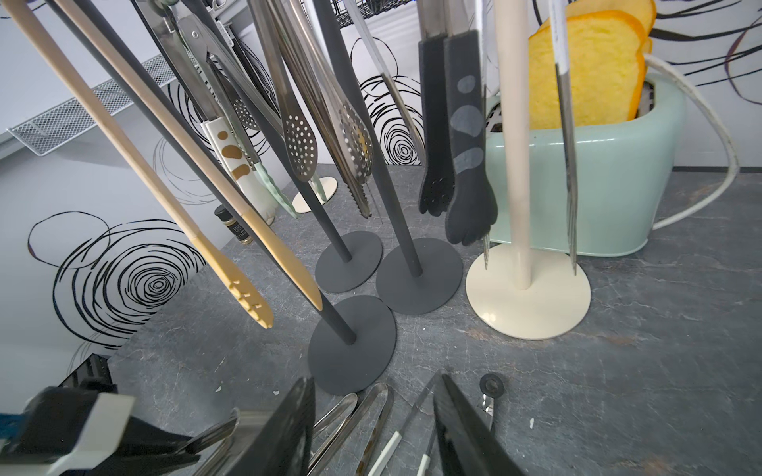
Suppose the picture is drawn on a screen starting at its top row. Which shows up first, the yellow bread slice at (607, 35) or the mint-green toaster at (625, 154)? the yellow bread slice
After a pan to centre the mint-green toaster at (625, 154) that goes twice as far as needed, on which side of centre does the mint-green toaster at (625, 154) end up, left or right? left
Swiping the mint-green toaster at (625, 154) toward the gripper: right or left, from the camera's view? left
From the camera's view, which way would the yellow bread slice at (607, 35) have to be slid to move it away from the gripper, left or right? right
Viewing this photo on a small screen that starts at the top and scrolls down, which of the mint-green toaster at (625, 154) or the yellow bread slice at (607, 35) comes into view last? the mint-green toaster
